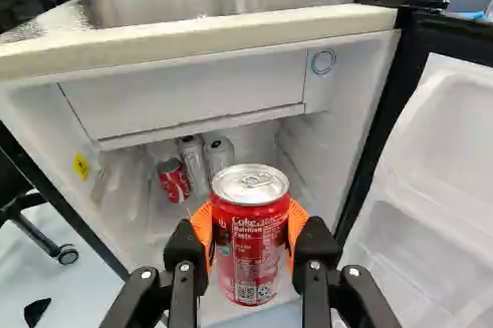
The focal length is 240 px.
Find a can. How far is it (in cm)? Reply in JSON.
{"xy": [251, 197], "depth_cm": 15.8}
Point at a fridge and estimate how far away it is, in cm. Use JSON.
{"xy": [409, 121], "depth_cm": 24.8}
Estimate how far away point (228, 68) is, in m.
0.323
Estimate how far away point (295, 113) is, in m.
0.416
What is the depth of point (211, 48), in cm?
23.1
